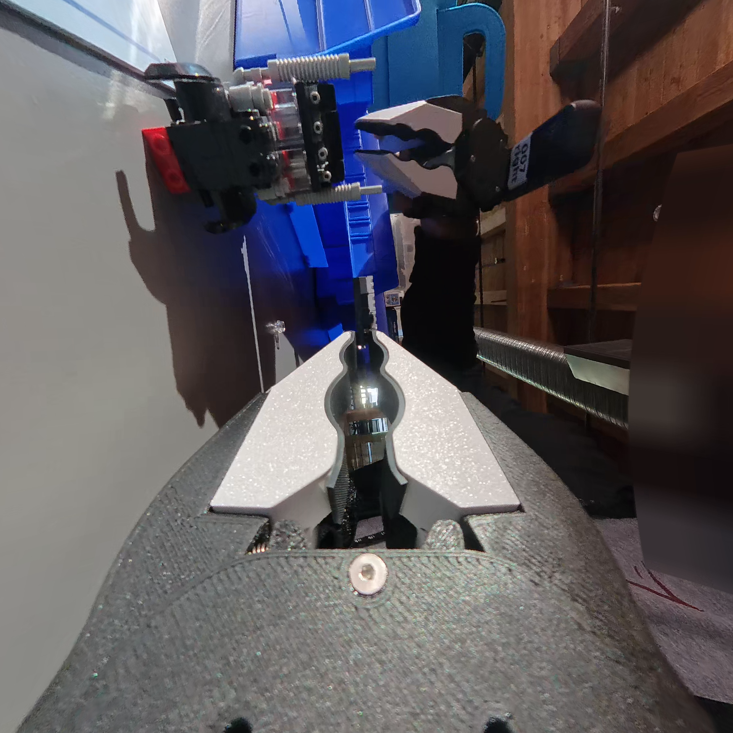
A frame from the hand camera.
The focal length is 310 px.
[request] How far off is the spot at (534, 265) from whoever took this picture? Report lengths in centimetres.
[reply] Approximately 368.3 cm.
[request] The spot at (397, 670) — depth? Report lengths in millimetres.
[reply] 41 mm.
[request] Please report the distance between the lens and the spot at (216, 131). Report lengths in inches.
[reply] About 3.4 in.
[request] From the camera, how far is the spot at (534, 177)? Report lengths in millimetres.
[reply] Its depth is about 268 mm.
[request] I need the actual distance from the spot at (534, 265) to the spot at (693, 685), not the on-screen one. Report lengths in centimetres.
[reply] Just about 419.3 cm.
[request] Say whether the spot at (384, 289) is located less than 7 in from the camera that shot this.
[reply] no
